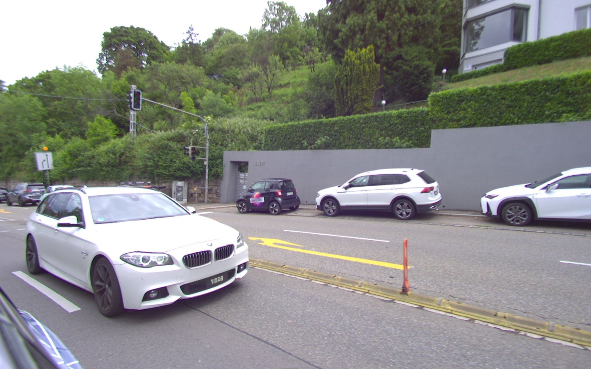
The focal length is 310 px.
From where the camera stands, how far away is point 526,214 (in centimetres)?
845

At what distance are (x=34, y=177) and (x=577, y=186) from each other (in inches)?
1513

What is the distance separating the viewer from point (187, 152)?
2012 cm

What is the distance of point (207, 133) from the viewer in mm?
19244

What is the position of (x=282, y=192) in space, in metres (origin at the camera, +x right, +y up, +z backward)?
(-0.35, -0.38, -13.27)

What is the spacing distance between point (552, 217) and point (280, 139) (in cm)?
1274

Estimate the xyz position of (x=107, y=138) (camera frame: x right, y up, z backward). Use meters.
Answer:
(-15.58, 3.70, -26.06)

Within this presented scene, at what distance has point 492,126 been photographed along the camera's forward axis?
36.6ft

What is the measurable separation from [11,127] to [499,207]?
46840mm

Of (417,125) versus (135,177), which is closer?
(417,125)

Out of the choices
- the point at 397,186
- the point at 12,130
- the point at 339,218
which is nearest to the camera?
the point at 397,186

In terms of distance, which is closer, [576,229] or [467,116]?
[576,229]

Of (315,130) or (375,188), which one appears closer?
(375,188)

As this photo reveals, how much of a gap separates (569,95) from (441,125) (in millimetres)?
3938

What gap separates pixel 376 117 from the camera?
14.5m

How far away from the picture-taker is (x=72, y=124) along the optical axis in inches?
1576

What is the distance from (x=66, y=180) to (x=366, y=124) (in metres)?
26.9

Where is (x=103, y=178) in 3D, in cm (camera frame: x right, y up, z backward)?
(-1459, 37, -2395)

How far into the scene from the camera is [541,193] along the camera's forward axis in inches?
321

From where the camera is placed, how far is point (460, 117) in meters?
12.2

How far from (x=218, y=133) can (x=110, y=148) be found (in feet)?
31.3

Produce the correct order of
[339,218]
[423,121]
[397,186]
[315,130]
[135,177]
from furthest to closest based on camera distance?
1. [135,177]
2. [315,130]
3. [423,121]
4. [339,218]
5. [397,186]

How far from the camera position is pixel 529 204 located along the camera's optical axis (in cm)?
848
